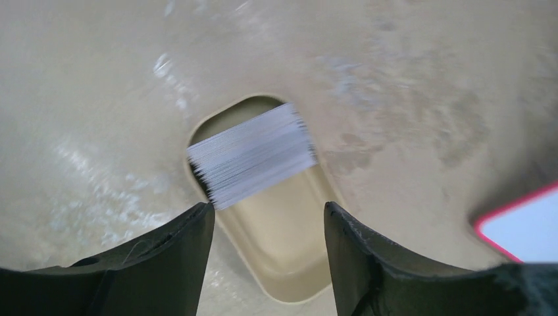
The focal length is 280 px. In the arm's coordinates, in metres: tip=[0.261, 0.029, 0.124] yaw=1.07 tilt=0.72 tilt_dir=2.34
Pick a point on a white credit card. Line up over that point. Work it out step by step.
White credit card: pixel (518, 227)
Going straight down, the gripper lands at: (249, 180)
Gap right in the picture ~ 0.312 m
Gap up in the picture ~ -0.075 m
Picture right, in the arm's axes = (cos(yaw), sin(yaw)) = (cos(1.07), sin(1.07)) = (0.480, 0.877)
Picture up, in the arm's axes = (-sin(yaw), cos(yaw)) = (-0.877, 0.480)
Move = gap right * picture right + gap up * picture up = 0.312 * (0.480, 0.877) + (-0.075) * (-0.877, 0.480) = (0.216, 0.238) m
New position = tip + move = (0.261, 0.029) + (0.216, 0.238) = (0.477, 0.267) m
Distance to move = sqrt(0.216**2 + 0.238**2) = 0.321 m
Lined up before the move (within 0.02 m)? 0.321 >= 0.02, so no
